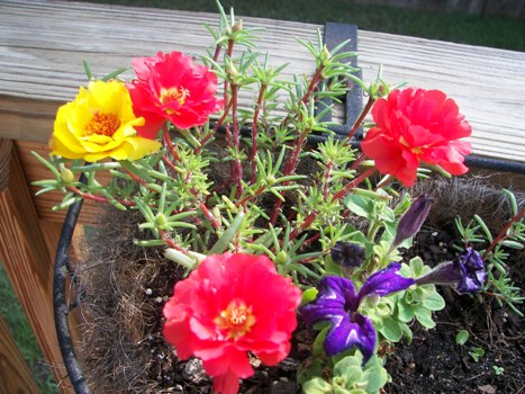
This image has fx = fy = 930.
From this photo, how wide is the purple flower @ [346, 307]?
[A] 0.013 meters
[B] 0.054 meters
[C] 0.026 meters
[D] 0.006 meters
[B]
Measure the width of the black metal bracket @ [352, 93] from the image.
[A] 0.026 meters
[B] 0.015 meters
[A]
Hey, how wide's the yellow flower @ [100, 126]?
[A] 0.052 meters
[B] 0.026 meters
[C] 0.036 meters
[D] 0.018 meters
[A]
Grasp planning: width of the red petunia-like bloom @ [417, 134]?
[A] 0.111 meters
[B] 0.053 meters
[B]
